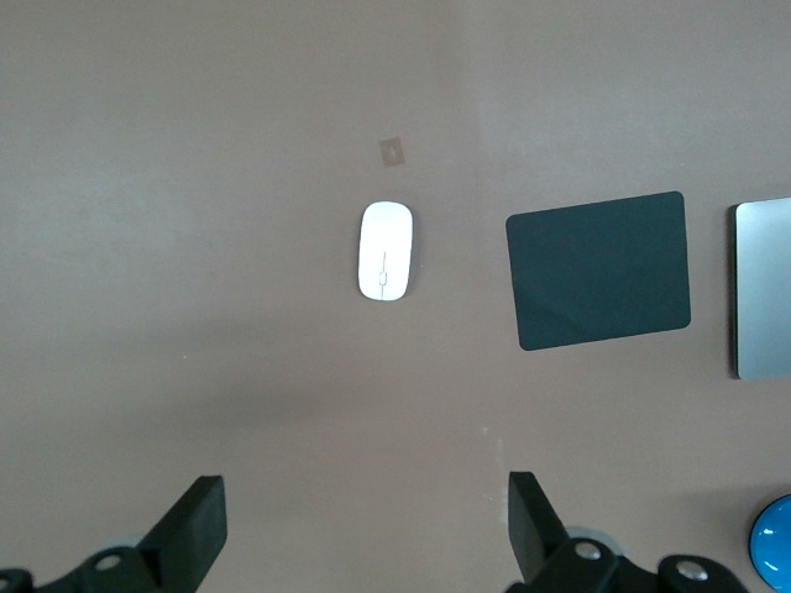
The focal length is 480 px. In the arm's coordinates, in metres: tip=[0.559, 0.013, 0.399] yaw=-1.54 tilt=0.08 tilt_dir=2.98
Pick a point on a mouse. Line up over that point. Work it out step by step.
Mouse: pixel (386, 231)
Spot straight below the gripper: (395, 297)
Gap right in the image ≈ -0.009 m
Gap up in the image ≈ 0.077 m
Image right, in the arm's axes = (cos(yaw), sin(yaw)) = (cos(-1.54), sin(-1.54)) = (0.031, -1.000)
Image up, in the arm's axes = (-sin(yaw), cos(yaw)) = (1.000, 0.031)
Move = gap right × image right + gap up × image up = -0.009 × (0.031, -1.000) + 0.077 × (1.000, 0.031) = (0.077, 0.011) m
Target = tip + move = (0.559, 0.013) + (0.077, 0.011) = (0.636, 0.024) m
Distance to move = √(0.077² + 0.011²) = 0.078 m
Already lined up (within 0.02 m)? 0.078 ≥ 0.02, so no
